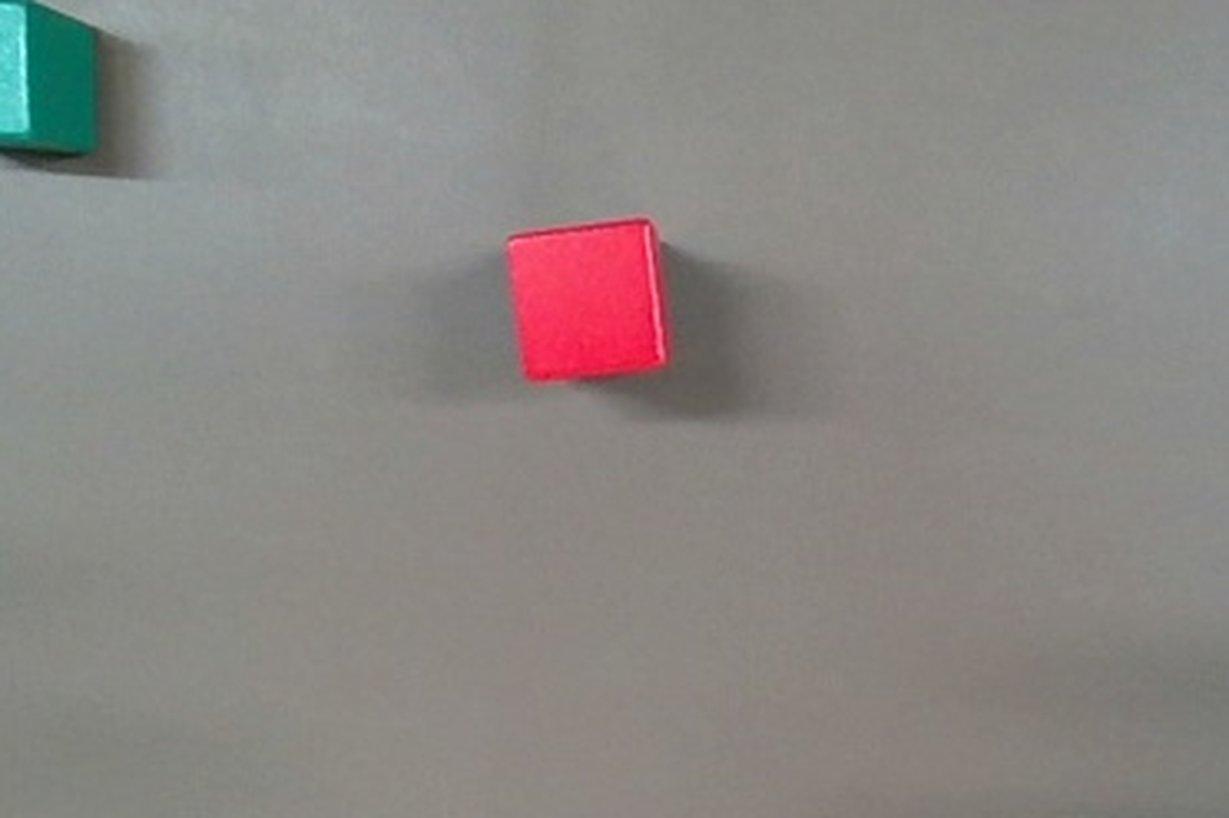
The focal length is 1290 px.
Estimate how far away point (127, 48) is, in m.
0.512
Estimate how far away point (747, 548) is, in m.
0.550
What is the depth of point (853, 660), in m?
0.559
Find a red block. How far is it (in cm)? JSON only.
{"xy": [587, 283], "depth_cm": 43.8}
